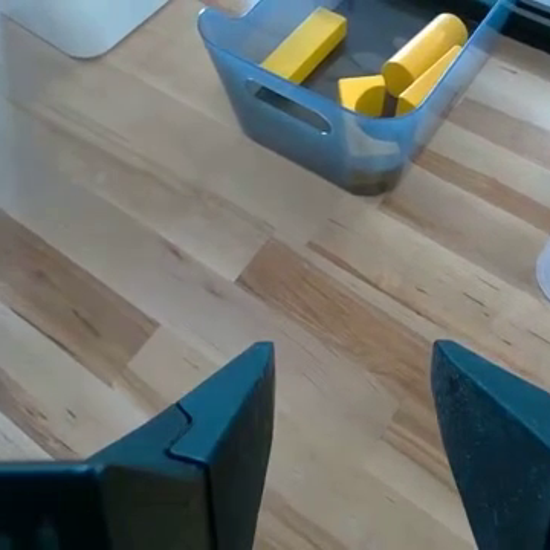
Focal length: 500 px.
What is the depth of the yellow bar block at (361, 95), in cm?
33.3
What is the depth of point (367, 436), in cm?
26.0
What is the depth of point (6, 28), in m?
0.394
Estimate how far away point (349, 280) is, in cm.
29.6
